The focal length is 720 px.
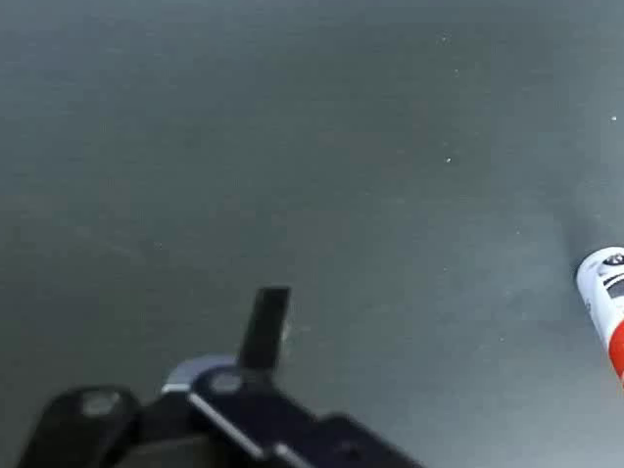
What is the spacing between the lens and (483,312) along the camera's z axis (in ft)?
1.976

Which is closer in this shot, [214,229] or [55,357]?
[214,229]

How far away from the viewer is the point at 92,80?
1.726 ft

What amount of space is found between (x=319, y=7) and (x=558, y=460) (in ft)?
1.589

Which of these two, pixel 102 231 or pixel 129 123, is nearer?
pixel 129 123

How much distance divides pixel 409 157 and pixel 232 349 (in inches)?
9.41

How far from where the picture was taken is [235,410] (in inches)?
4.26

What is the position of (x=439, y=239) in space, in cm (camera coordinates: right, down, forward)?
(10.2, 0.4, 56.9)

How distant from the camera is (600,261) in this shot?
0.553m

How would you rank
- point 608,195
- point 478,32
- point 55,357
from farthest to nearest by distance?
point 55,357, point 608,195, point 478,32

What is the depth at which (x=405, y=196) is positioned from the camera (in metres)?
0.553

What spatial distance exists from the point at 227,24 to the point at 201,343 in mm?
281

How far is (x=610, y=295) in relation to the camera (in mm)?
517

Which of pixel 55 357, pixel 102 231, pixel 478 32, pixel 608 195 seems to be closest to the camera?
pixel 478 32

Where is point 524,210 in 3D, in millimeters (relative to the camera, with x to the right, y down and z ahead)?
(166, -19, 551)

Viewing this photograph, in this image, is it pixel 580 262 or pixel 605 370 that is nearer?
pixel 580 262

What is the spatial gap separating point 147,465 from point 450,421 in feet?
1.952

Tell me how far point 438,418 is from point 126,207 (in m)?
0.340

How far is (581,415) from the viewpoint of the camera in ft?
2.145

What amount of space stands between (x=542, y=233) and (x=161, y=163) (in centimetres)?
30.2

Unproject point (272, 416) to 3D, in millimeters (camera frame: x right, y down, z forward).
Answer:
(-6, 27, 106)

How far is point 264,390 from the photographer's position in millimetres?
115

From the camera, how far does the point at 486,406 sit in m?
0.656
